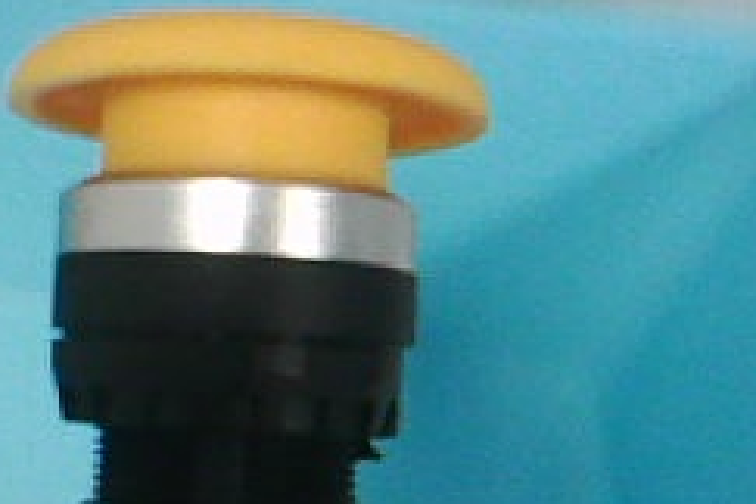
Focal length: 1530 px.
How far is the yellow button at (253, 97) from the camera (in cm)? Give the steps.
Physical size: about 3.7 cm
Edges: (14, 83), (486, 112)
Apparent size = sqrt((486 - 14)^2 + (112 - 83)^2) = 473 px
Distance from the camera = focal length * physical size / apparent size = 1530 * 3.7 / 473 = 12.0 cm
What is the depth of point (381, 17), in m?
0.26
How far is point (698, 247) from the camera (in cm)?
27.6
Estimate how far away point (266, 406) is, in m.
0.11
